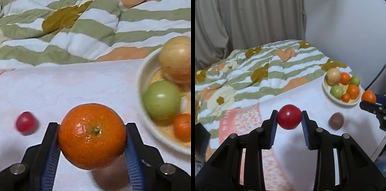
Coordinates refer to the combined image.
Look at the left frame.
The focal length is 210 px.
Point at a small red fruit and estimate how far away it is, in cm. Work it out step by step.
Position in the image: (25, 123)
Edge pixels: (18, 115), (35, 132)
Span in the image = sqrt((35 - 18)^2 + (132 - 115)^2) = 24 px
Physical span: about 3.5 cm
Distance = focal length * physical span / span in the image = 210 * 3.5 / 24 = 30.6 cm
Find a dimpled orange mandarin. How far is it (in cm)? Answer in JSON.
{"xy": [92, 140], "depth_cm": 9.6}
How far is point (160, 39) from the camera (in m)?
0.606
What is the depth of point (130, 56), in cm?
56.6
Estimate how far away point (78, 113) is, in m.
0.107
